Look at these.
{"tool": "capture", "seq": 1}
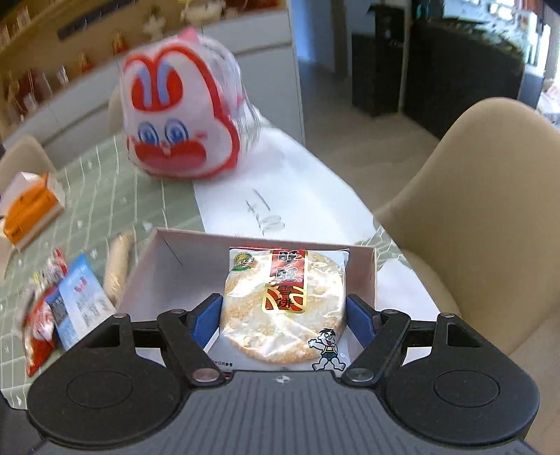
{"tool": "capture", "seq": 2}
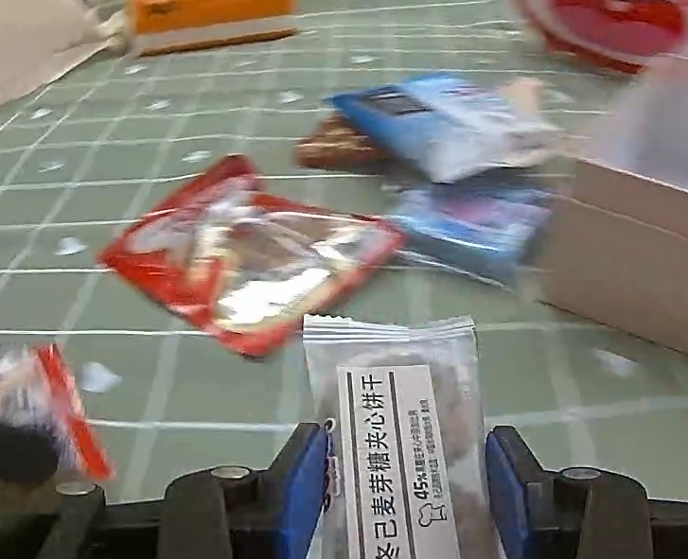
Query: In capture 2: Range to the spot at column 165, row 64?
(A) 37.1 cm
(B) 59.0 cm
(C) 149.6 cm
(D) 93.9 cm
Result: (B)
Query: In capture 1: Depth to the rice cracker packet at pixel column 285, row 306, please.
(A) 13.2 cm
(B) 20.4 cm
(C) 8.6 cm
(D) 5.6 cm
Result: (A)
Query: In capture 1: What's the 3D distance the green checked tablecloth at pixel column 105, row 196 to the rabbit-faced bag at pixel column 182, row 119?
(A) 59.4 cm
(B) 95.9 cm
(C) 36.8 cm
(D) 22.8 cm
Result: (D)
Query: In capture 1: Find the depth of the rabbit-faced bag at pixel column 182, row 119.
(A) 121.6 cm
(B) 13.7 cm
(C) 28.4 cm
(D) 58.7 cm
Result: (C)
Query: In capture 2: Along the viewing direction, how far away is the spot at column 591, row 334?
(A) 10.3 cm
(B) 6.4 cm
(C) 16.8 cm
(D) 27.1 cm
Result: (D)
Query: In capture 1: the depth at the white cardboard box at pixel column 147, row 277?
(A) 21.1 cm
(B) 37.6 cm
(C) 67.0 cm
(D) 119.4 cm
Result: (A)
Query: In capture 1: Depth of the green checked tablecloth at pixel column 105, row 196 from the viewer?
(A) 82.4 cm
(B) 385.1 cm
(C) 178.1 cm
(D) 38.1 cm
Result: (D)
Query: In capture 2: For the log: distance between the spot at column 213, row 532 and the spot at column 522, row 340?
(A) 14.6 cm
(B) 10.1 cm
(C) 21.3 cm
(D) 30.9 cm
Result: (C)
